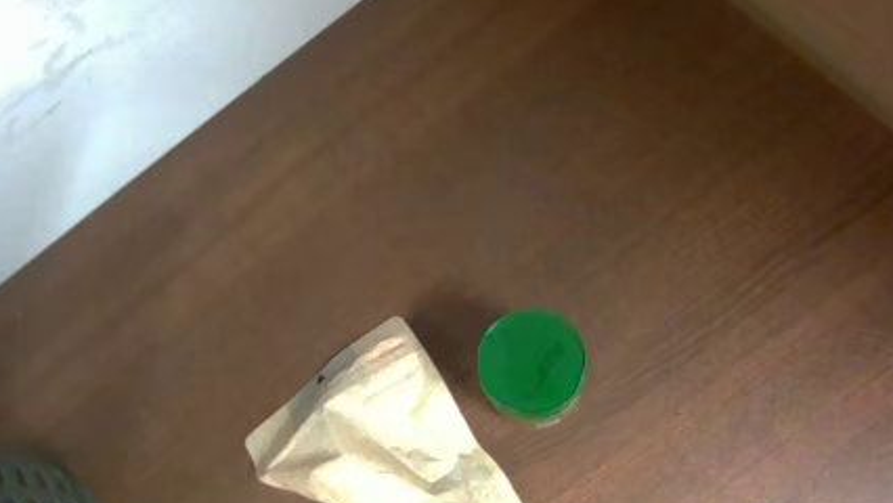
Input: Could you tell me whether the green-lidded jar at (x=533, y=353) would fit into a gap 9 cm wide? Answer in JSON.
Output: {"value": true}
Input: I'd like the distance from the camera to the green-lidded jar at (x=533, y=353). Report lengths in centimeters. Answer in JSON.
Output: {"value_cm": 41.6}
